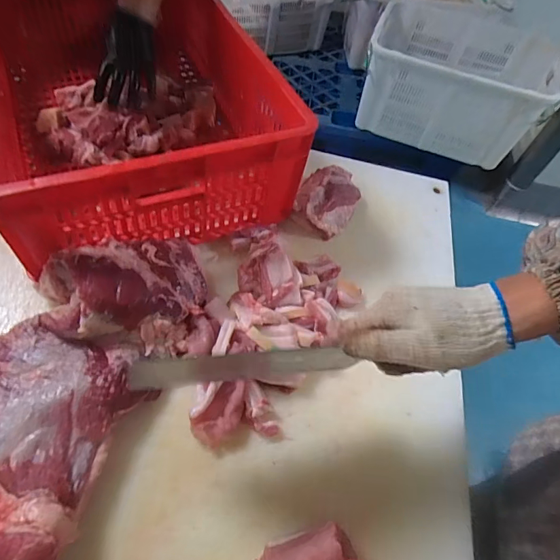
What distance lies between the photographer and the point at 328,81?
197.6 cm

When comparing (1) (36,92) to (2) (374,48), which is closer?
(1) (36,92)

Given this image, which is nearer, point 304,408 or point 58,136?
point 304,408

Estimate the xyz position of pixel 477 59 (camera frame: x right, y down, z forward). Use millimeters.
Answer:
(863, -969, 1834)

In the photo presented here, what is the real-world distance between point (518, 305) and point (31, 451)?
0.464 m

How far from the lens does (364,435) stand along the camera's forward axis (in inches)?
20.26

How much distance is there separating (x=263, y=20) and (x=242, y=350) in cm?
194.3

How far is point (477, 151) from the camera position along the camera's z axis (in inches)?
65.97

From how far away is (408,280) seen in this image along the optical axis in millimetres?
638

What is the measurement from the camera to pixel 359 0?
1.787 meters

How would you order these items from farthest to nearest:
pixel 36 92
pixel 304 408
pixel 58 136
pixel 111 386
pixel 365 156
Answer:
pixel 365 156 > pixel 36 92 > pixel 58 136 > pixel 304 408 > pixel 111 386

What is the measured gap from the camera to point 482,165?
5.593ft

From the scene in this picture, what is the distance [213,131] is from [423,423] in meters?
0.622

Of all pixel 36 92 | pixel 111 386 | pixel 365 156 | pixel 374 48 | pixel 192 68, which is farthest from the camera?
pixel 365 156

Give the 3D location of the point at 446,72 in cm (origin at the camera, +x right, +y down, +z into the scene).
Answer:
(58.2, -72.9, 146.1)

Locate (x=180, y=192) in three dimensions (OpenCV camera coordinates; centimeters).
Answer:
(-12.9, -11.3, 52.1)

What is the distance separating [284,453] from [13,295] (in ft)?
1.327

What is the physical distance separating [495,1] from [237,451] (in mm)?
2156

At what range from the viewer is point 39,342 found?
1.528 ft

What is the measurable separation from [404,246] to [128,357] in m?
0.451

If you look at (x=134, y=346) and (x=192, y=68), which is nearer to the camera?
(x=134, y=346)

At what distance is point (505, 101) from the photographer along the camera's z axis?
145.9 centimetres

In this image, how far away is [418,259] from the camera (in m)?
0.666
